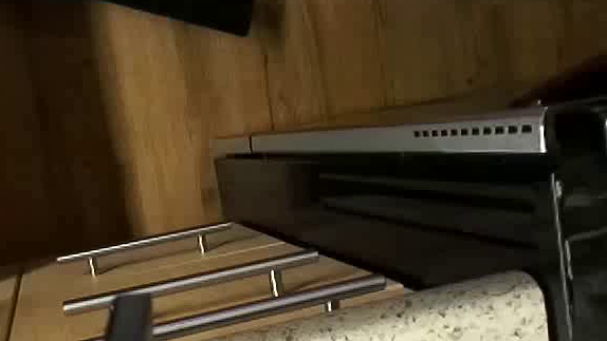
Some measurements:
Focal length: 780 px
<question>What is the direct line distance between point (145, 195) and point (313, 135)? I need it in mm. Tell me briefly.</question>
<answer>The distance from point (145, 195) to point (313, 135) is 492 millimeters.</answer>
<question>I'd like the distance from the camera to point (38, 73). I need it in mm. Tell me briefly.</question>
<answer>In this image, the depth of point (38, 73) is roughly 1152 millimeters.</answer>
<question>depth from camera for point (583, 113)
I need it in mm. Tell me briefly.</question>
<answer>Seen from the camera, point (583, 113) lies at a depth of 437 millimeters.</answer>
